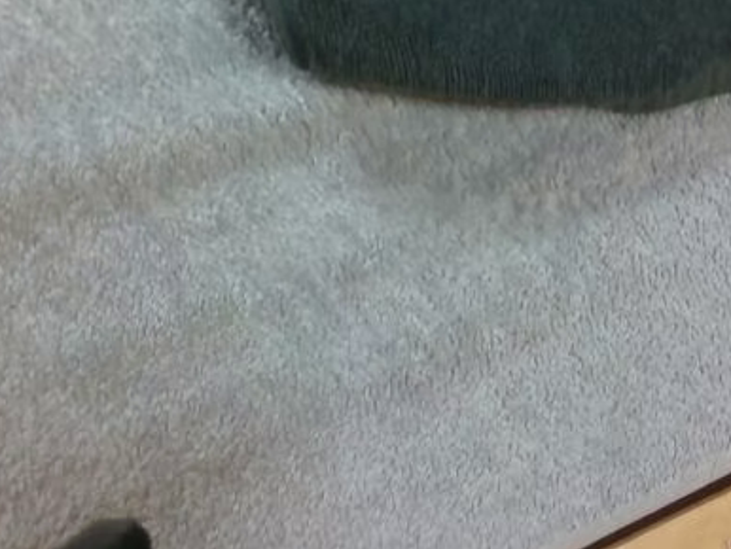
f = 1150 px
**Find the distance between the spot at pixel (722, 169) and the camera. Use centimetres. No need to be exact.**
~36 centimetres

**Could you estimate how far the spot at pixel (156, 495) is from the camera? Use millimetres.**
~321 millimetres

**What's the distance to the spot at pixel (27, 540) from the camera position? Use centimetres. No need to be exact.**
~31 centimetres

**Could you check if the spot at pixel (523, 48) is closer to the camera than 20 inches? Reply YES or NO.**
YES

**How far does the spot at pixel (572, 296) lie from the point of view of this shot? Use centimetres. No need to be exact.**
~35 centimetres

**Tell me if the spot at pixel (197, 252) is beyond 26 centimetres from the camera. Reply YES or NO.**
YES

